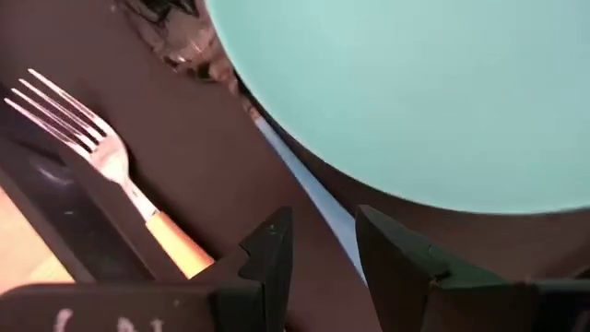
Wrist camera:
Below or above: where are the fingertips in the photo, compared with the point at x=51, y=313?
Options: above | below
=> above
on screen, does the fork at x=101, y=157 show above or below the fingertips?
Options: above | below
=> above
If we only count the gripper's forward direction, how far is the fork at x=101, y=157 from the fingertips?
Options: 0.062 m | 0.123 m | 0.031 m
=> 0.062 m
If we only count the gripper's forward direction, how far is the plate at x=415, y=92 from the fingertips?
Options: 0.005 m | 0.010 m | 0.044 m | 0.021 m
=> 0.044 m
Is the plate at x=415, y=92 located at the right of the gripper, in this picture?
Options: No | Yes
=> Yes
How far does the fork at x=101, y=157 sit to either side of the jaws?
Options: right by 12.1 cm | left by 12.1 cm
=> left by 12.1 cm
